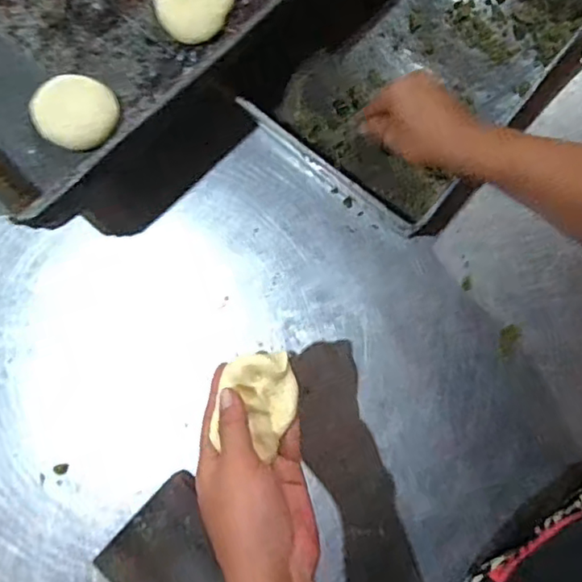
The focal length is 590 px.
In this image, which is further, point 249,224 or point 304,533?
point 249,224

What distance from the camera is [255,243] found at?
2.003 feet

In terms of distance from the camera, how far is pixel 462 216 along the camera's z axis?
580mm

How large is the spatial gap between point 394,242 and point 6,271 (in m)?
0.39

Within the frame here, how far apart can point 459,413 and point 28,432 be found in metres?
0.41

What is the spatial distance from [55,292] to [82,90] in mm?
203

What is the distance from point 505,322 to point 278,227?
0.25 meters

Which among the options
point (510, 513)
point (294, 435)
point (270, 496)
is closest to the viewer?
point (270, 496)

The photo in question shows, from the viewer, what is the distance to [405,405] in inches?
22.99

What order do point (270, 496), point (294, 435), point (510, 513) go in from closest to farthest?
point (270, 496) < point (294, 435) < point (510, 513)

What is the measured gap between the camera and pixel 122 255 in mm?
624

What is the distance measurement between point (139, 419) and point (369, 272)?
10.60 inches

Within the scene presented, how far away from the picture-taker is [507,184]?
1.477 feet

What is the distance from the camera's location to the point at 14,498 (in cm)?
61.0

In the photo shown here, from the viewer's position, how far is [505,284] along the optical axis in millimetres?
575

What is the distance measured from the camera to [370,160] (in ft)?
1.94

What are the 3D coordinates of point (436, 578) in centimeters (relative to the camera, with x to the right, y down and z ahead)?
(13.9, 26.2, 57.2)

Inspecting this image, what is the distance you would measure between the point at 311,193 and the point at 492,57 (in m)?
0.24

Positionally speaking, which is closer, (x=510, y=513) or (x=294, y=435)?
(x=294, y=435)

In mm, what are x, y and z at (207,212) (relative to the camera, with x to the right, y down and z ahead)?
(-83, -84, 616)

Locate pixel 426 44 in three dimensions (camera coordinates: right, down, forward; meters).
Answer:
(0.146, -0.266, 0.593)

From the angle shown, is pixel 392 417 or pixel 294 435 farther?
pixel 392 417

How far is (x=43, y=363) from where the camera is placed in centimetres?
62.0
